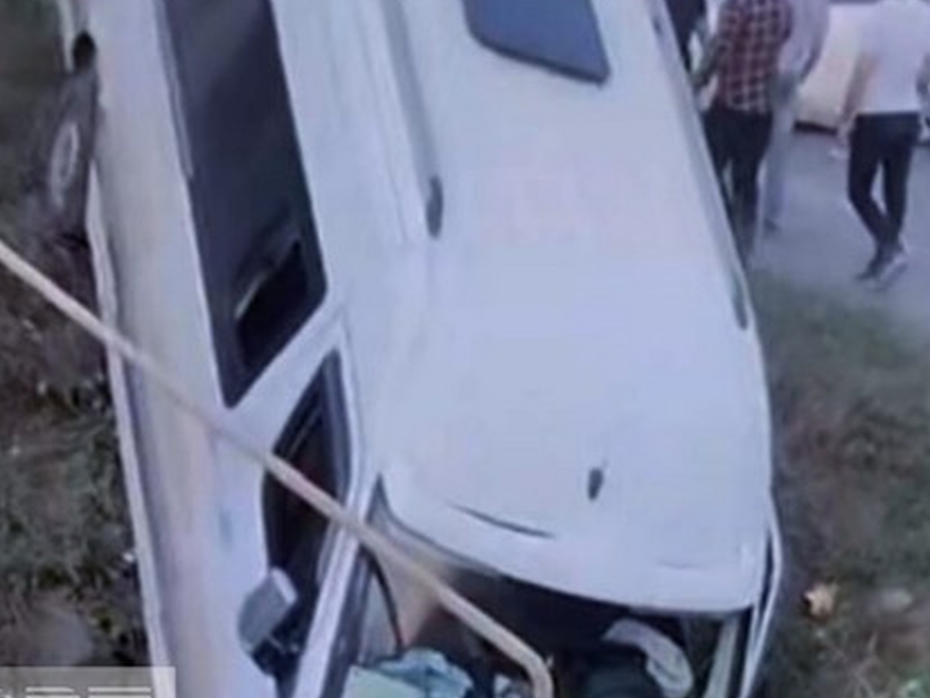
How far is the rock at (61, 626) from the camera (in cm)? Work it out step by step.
Endpoints: (18, 647), (95, 647)
Physical size: about 30.1 cm
Size in pixels = 95 - 18 = 77 px
Focal length: about 2730 px
Depth = focal length * physical size / size in pixels = 2730 * 30.1 / 77 = 1067.2 cm
